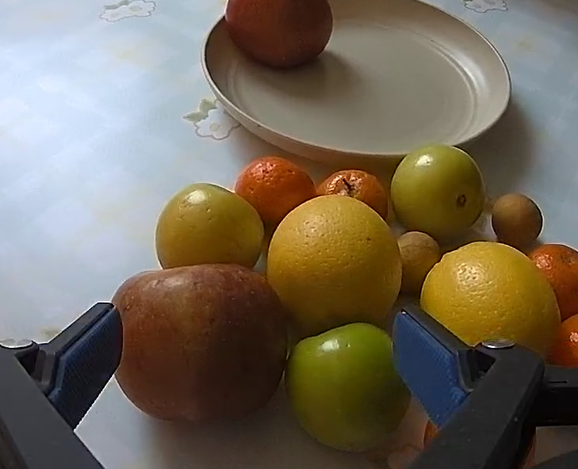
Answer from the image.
### Which is closer to where the photo was taken from, point (528,170) or point (255,371)?
[1] point (255,371) [2] point (528,170)
1

### Which is closer to where the photo was taken from, point (214,390) or point (101,120)?
[1] point (101,120) [2] point (214,390)
2

### Which is closer to where the photo was taken from, point (414,47) or point (82,463)?
[1] point (414,47) [2] point (82,463)
2

### Not the pixel distance, the real one: how far is point (255,371) from point (214,390) in m?
0.016 m

### what depth is point (206,300) at
[1] 0.301 m [2] 0.193 m [3] 0.730 m [4] 0.469 m
2

